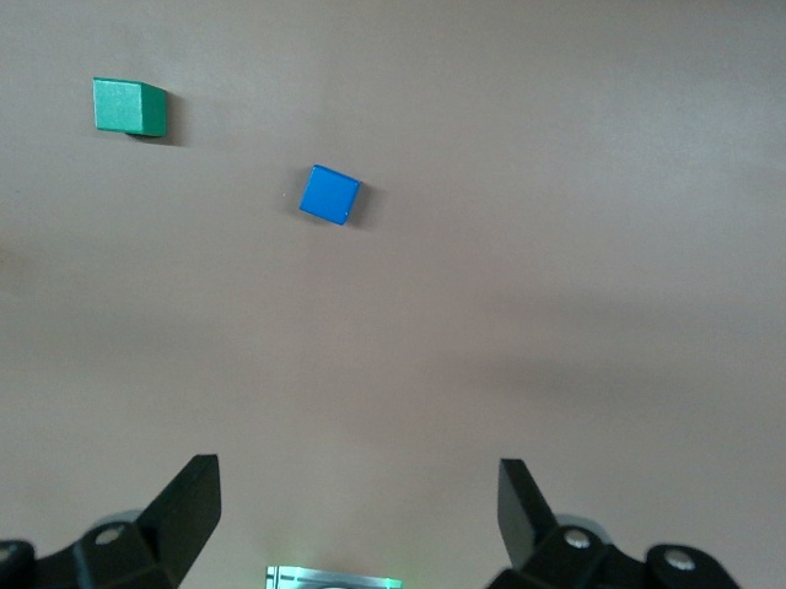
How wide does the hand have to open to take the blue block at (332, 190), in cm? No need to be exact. I'd say 5 centimeters.
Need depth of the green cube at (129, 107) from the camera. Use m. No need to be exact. Depth: 0.47 meters.
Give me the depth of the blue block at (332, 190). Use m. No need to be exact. I'd say 0.50 meters.
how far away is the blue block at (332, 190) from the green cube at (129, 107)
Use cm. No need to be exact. About 22 centimeters.
